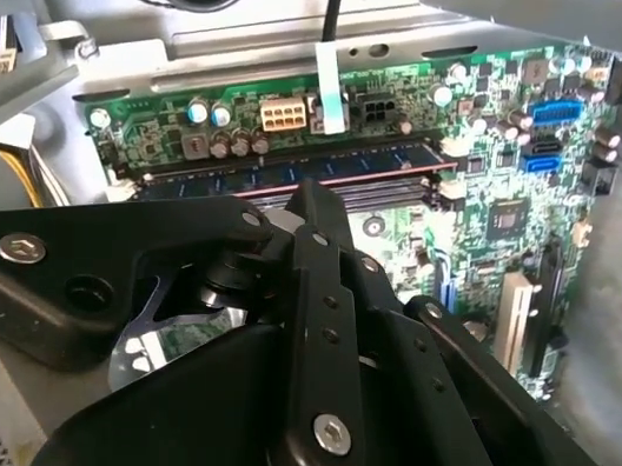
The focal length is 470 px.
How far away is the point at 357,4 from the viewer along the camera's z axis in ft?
0.65

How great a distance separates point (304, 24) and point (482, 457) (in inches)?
7.14

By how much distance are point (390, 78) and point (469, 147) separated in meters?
0.05

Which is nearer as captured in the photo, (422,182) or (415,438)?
(415,438)

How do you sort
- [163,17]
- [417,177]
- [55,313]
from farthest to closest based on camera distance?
[417,177] → [163,17] → [55,313]

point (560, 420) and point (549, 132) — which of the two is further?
point (560, 420)

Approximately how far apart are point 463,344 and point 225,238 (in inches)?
2.34

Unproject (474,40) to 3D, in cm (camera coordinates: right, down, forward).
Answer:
(7.3, -8.7, 20.8)

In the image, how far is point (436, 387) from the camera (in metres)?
0.08

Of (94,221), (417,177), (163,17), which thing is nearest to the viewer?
(94,221)

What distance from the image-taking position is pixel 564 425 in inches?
12.57

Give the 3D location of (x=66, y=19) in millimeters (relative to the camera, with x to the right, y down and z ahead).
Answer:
(-102, -89, 187)

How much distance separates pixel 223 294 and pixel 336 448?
0.174ft

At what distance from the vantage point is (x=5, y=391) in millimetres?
62

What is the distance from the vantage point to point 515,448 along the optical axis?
9.0cm

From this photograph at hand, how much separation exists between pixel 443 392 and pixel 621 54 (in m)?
0.07

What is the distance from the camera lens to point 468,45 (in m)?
0.21

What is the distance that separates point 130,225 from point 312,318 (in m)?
0.04

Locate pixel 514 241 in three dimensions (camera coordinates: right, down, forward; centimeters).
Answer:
(11.1, 0.5, 25.6)

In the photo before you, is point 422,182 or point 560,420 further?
point 560,420

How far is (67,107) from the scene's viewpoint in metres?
0.20

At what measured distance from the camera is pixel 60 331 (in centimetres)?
6.3

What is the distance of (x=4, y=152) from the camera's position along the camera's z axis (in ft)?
0.65
